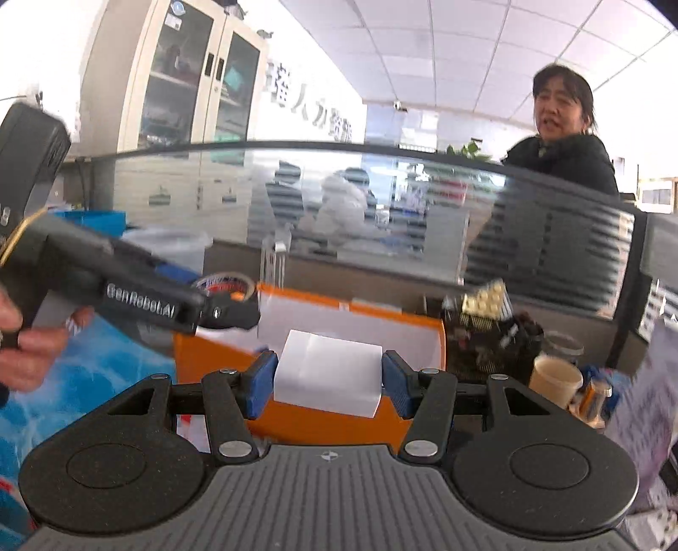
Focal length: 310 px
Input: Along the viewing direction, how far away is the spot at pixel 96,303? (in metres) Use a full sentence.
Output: The depth of the spot at pixel 96,303 is 0.110 metres.
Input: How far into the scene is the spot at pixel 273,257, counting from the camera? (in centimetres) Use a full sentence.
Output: Relative to the camera, the spot at pixel 273,257 sits at a depth of 53.9 centimetres.
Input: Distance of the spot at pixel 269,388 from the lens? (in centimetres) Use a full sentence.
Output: The spot at pixel 269,388 lies at roughly 11.7 centimetres from the camera.
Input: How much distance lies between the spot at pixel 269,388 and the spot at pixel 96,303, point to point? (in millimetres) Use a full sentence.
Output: A string stretched from the spot at pixel 269,388 to the spot at pixel 96,303 would measure 83 millimetres.
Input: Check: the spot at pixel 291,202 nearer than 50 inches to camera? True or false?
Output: true
